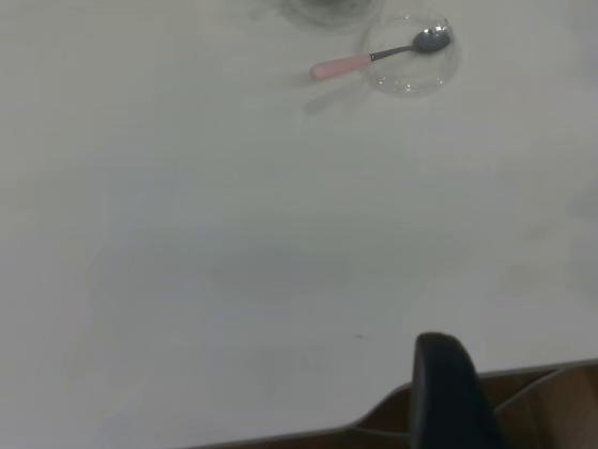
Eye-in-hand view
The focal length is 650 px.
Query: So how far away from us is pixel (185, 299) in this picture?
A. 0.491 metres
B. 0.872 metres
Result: A
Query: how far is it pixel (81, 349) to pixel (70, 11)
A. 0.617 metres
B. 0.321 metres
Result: B
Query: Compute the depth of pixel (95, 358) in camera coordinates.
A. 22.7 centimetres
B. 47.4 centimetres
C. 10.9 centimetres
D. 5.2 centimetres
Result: B
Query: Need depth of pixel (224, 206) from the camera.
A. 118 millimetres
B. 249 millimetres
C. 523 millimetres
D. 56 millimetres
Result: C
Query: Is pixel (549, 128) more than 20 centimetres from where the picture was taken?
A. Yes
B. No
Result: A
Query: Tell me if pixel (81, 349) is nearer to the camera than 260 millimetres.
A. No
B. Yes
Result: A
